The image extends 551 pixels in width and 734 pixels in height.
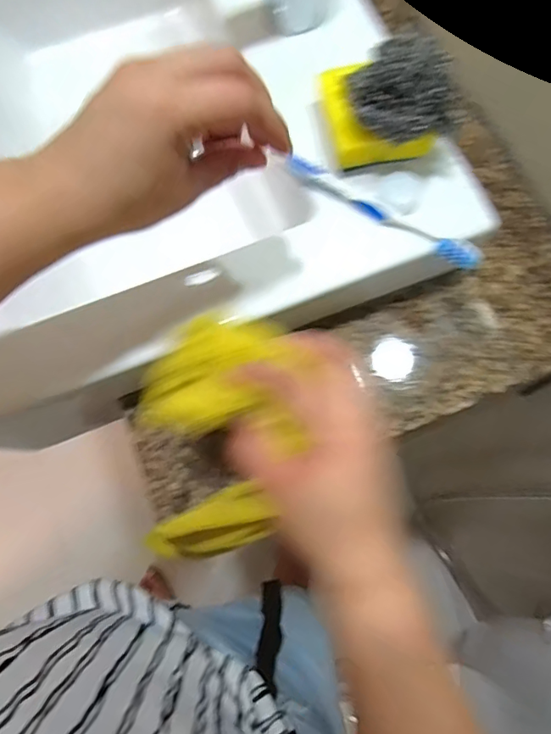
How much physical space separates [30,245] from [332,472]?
0.617 ft

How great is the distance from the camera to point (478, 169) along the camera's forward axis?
47.8cm

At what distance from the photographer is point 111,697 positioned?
230 millimetres

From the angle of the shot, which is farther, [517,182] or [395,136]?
[517,182]

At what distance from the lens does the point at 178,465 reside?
392 mm

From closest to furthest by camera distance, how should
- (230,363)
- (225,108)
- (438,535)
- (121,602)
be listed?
(225,108) < (230,363) < (121,602) < (438,535)

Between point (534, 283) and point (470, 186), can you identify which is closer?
point (470, 186)

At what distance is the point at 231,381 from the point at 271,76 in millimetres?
318

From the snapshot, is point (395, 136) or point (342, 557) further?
point (395, 136)

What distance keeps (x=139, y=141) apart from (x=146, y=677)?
0.267m

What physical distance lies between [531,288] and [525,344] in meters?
0.053

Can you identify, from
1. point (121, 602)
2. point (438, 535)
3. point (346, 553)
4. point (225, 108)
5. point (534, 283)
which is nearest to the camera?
point (225, 108)

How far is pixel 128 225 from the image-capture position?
25.8 cm

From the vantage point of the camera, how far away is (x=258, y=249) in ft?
1.263

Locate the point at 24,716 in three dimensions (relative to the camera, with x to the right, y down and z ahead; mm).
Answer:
(-99, 137, 194)

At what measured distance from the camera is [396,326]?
1.393ft

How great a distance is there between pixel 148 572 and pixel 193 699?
3.291ft

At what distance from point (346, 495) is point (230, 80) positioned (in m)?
0.213

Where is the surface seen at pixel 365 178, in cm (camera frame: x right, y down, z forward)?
(7.1, -14.8, 38.9)

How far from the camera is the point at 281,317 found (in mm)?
379

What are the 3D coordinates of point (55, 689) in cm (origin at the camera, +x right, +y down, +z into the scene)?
(-9.6, 14.1, 21.7)

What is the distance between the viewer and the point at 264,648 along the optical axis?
43.6 centimetres

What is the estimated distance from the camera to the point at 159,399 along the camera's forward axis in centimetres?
30.1
